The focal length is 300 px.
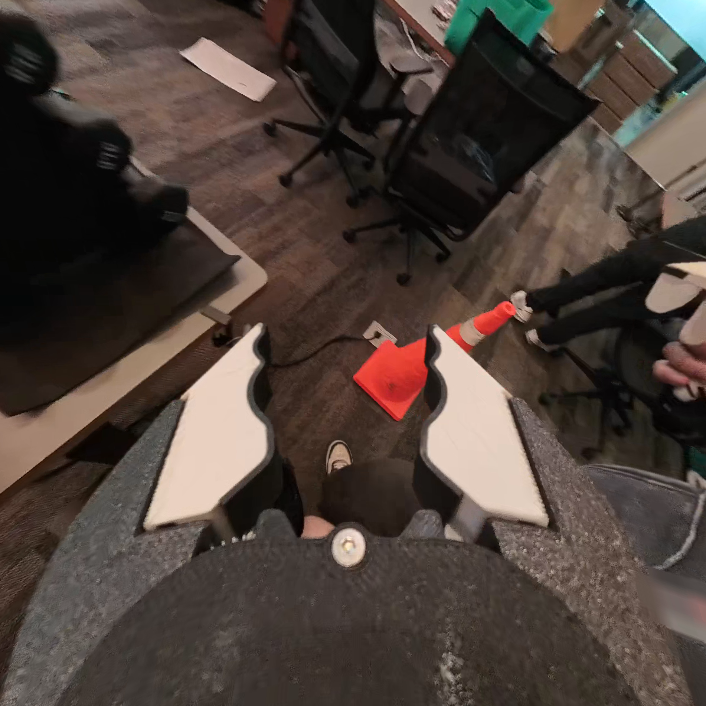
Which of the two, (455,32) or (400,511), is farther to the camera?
(455,32)

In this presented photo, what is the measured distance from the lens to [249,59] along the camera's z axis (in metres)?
1.950

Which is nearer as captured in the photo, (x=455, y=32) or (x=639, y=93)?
(x=455, y=32)

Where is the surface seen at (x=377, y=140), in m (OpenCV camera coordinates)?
(0.174, -1.516, 2.146)

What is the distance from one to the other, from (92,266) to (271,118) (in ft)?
5.759

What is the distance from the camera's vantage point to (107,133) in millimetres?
302

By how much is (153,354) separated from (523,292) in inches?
84.34

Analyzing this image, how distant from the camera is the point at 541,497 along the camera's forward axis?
0.207 ft

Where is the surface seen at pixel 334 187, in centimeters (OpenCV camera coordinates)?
(-11.1, -99.8, 181.3)

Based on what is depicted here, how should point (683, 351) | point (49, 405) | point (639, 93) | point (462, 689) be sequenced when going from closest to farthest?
1. point (462, 689)
2. point (683, 351)
3. point (49, 405)
4. point (639, 93)

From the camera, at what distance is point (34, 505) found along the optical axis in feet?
2.850

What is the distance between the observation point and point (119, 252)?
447mm

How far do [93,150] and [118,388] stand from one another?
0.272 m

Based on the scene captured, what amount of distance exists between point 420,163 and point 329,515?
1428mm

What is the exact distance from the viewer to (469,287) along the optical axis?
6.351ft

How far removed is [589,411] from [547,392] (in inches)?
14.22

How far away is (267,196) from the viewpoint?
5.260ft

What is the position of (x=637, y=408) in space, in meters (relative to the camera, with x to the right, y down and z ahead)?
(2.029, 0.395, 2.130)

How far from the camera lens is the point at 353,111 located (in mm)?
1361

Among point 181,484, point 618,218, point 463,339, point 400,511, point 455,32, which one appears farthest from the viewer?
point 618,218

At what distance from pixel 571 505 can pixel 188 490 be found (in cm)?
8.1

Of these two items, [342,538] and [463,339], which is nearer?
[342,538]

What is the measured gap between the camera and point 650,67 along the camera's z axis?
142.27 inches
